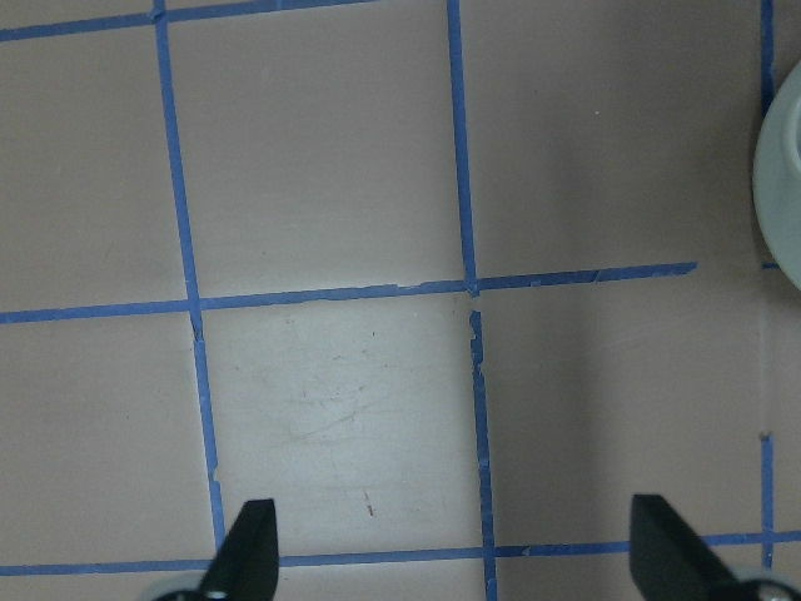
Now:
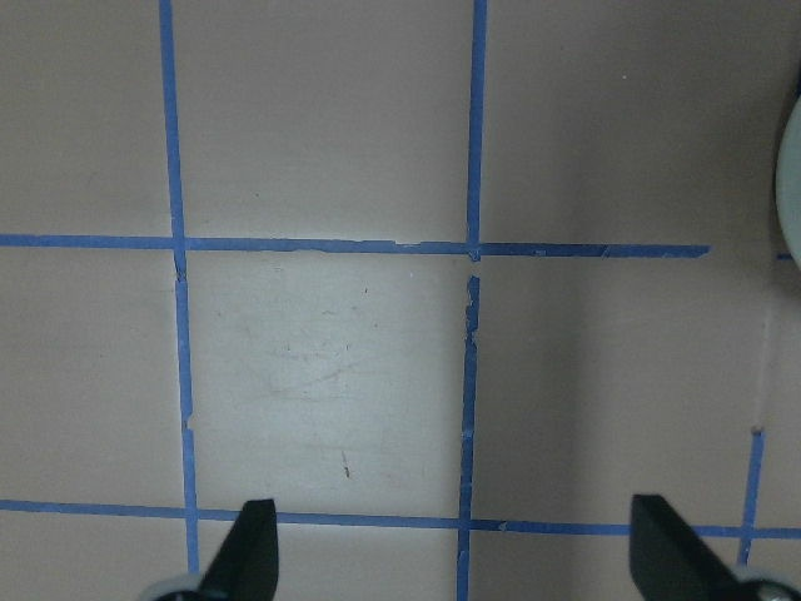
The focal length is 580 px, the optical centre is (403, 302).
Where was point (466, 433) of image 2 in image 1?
[481, 463]
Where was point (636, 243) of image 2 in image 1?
[626, 266]
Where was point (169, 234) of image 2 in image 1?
[184, 297]
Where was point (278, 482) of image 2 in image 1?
[305, 526]
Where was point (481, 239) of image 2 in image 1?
[478, 275]
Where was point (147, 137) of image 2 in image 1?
[157, 208]
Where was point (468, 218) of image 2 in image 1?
[464, 256]
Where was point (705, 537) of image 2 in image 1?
[725, 545]
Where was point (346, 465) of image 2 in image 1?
[368, 503]
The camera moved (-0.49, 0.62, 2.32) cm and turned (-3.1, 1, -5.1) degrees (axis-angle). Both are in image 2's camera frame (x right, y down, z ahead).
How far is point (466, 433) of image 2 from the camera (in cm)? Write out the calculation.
In image 1: (481, 463)
Lens distortion: small
Corrected for the turn = (481, 463) rotated by (3.1, -1, 5.1) degrees = (457, 435)
Disparity in x = 457 - 466 = -9 px, too small to triangulate
Depth ≈ 48.7 cm
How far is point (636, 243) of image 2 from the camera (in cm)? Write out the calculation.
In image 1: (626, 266)
Lens distortion: small
Corrected for the turn = (626, 266) rotated by (3.1, -1, 5.1) degrees = (619, 254)
Disparity in x = 619 - 636 = -17 px
Pixels from centre = 619 - 403 = 216 px
Depth = (focal length × move right - pixels from centre × move ahead) / disparity = (580 × (-0.49) - 216 × 2.32) / (-17) = (-284.2 - 501.12) / (-17) = -785.32 / (-17) = 46.2 cm
